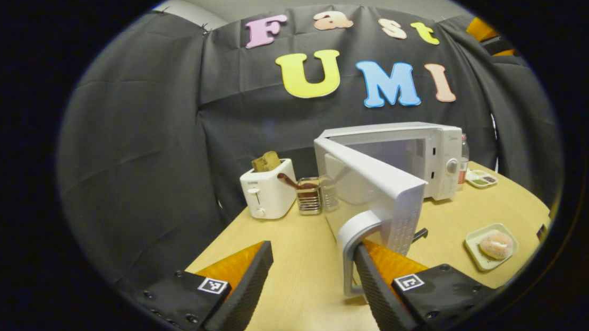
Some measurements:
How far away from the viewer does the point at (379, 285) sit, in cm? 6.2 cm
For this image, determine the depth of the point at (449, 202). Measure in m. 0.378 m
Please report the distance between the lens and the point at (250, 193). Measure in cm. 52.4 cm
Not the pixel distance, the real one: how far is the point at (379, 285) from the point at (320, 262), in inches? 12.3 in
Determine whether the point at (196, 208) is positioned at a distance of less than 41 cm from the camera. no
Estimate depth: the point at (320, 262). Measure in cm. 32.2 cm
